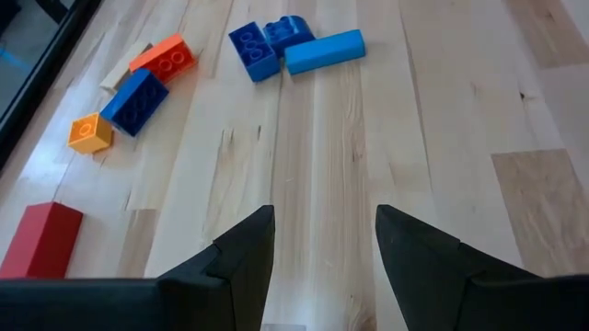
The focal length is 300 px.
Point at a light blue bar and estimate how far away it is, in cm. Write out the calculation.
Location: (328, 51)
Endpoints: (285, 62), (363, 42)
Apparent span = √((363 - 285)² + (62 - 42)²) = 81 px
Actual span ≈ 7.5 cm
Distance from the camera = focal length × actual span / apparent span = 300 × 7.5 / 81 = 27.8 cm
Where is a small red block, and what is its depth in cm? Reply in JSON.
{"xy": [43, 240], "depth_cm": 23.7}
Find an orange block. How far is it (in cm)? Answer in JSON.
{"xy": [168, 59], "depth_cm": 32.5}
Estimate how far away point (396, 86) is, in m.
0.261
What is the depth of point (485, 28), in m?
0.268
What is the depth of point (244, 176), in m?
0.253
